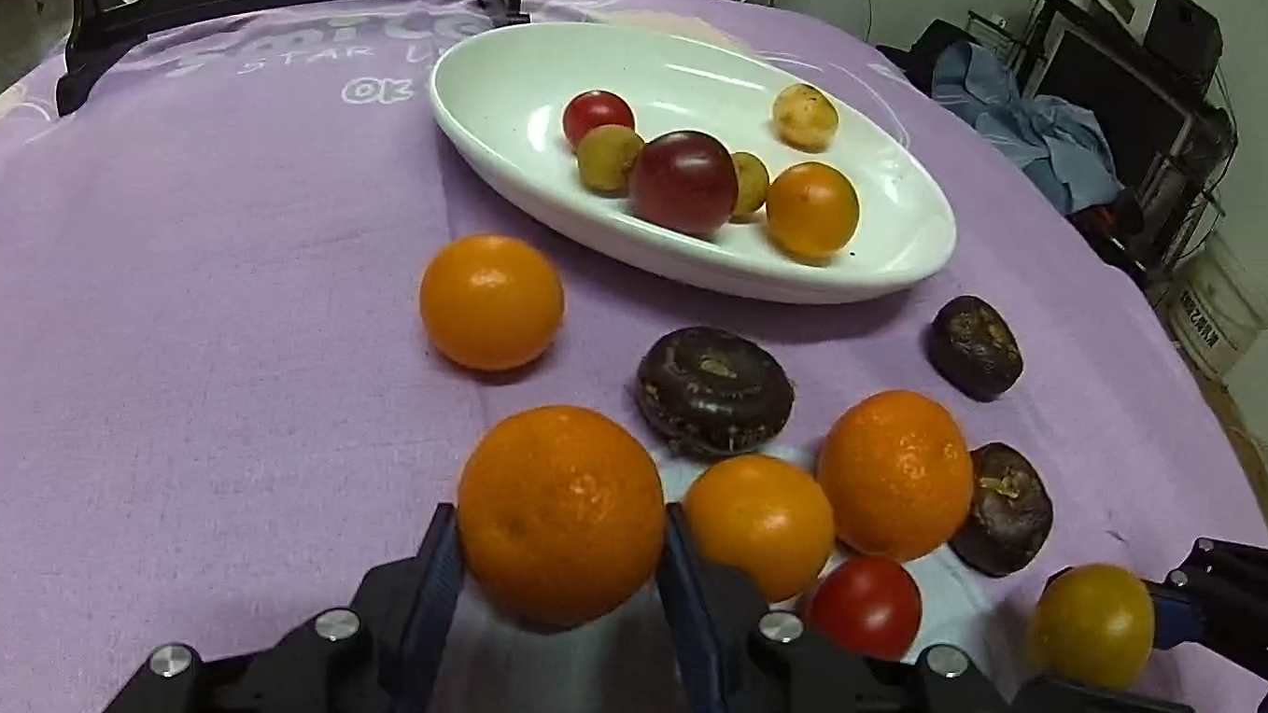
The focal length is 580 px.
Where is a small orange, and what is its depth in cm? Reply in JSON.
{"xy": [491, 295], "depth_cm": 14.1}
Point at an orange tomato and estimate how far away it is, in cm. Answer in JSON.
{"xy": [755, 514], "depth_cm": 10.9}
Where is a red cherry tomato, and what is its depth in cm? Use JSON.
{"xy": [865, 607], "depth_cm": 10.2}
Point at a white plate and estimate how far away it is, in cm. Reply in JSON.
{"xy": [501, 89], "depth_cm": 26.1}
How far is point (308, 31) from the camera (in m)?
0.33
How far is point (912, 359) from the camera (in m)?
0.19
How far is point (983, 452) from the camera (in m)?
0.14
